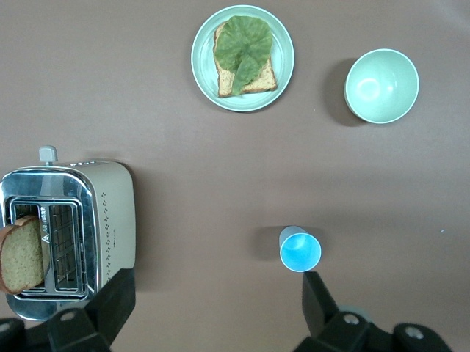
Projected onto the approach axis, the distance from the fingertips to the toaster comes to 266 mm.
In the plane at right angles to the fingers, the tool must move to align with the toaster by 227 mm left and 5 mm up.
